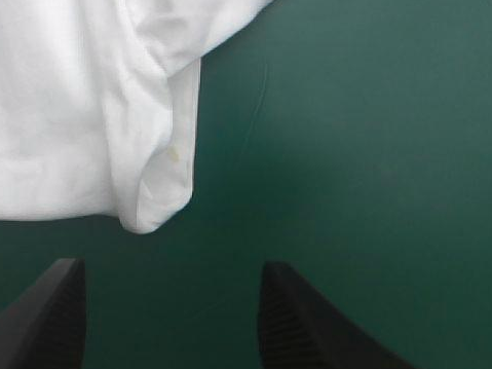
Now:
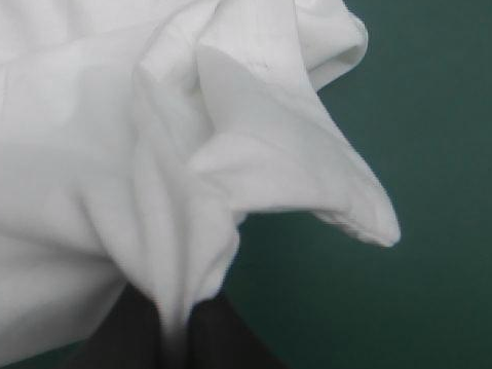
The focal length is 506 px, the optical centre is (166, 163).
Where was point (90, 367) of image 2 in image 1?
on the gripper
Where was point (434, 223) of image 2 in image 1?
out of view
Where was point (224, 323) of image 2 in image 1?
on the gripper
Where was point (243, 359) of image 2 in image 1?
on the gripper
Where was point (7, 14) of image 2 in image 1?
out of view
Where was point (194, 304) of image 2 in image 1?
on the gripper
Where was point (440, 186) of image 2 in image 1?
out of view
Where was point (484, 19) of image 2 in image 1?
out of view
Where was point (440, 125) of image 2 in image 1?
out of view
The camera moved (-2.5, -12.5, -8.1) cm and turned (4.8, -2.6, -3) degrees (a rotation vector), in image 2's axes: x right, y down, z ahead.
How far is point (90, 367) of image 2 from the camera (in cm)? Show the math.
In image 1: it moves with the camera, so can't triangulate
Depth ≈ 7.5 cm
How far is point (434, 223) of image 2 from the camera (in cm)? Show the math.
In image 1: out of view, so can't triangulate
Depth ≈ 25.4 cm
